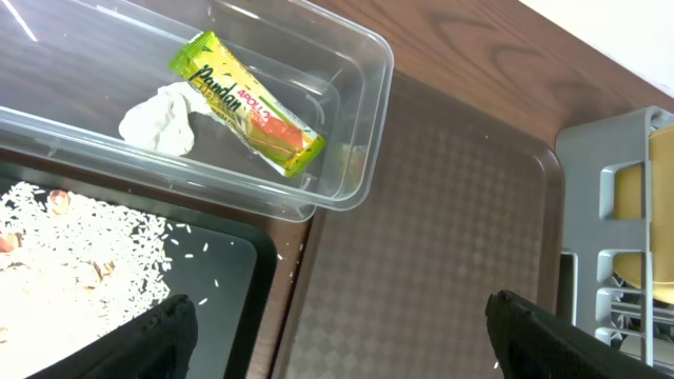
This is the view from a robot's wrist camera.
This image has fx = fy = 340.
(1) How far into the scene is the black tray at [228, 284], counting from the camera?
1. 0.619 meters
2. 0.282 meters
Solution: 2
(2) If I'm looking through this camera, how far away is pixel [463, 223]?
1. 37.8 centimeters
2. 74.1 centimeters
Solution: 1
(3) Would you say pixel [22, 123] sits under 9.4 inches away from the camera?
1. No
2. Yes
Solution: 2
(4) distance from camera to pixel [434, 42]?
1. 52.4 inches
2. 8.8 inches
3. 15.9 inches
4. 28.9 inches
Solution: 3
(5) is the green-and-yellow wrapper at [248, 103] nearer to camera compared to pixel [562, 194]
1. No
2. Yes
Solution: 2
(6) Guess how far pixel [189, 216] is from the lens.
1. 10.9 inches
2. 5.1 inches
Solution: 1
